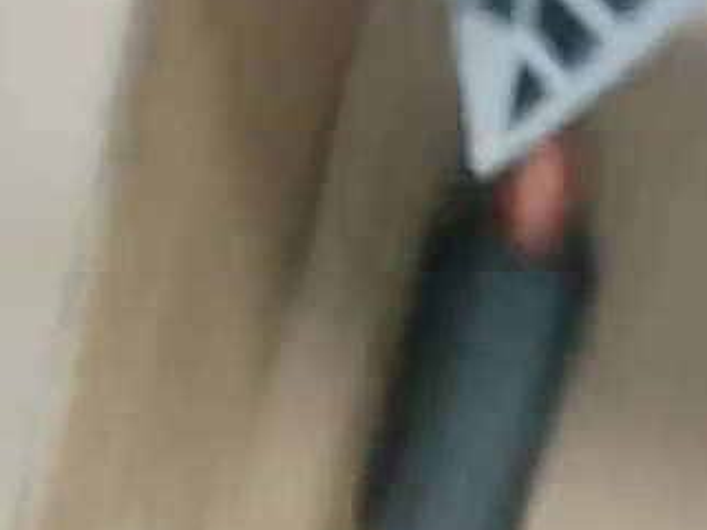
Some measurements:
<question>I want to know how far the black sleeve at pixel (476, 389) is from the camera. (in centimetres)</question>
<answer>around 16.9 centimetres</answer>
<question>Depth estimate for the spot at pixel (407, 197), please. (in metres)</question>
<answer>around 0.187 metres</answer>
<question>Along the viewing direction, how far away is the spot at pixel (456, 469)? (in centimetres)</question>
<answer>around 16.8 centimetres</answer>
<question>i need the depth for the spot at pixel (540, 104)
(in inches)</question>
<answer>around 4.7 inches</answer>
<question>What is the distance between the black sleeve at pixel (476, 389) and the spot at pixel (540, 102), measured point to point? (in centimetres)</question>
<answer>around 6.4 centimetres</answer>
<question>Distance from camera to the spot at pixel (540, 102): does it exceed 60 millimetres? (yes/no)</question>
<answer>yes</answer>
